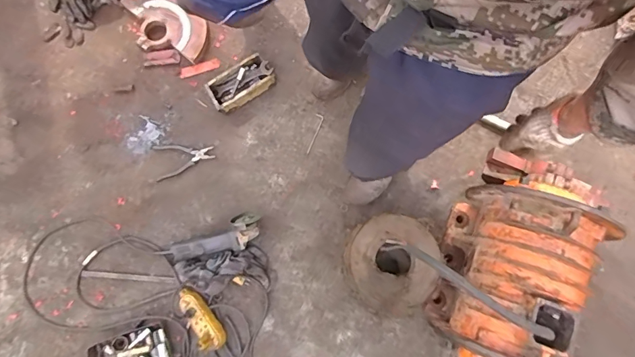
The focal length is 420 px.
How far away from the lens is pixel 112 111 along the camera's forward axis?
4.466 feet

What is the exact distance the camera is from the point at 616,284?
1.304m

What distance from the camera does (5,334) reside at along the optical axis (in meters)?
1.259

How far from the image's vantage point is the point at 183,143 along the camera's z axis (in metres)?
1.355

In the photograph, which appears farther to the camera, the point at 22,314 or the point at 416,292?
the point at 22,314

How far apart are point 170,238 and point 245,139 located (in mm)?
374

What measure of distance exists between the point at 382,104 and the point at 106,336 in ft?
3.534

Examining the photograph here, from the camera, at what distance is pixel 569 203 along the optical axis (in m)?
0.961

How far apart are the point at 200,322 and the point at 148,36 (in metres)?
0.901

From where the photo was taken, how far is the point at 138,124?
4.469 feet

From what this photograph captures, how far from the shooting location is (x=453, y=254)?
4.121 ft

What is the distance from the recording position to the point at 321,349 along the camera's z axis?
49.34 inches

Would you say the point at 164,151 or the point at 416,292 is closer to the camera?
the point at 416,292

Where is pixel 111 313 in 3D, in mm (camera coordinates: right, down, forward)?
(-587, 381, 1267)

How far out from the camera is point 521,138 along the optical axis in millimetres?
638

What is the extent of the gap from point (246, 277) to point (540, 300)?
0.769 m

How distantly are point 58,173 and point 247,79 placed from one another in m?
0.642

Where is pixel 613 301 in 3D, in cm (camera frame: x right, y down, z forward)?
(91.1, 37.4, 129.0)

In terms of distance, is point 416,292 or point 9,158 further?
point 9,158

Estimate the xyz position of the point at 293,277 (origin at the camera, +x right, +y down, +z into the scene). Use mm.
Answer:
(-68, 293, 1294)

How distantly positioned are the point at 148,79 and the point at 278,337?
89.8 centimetres
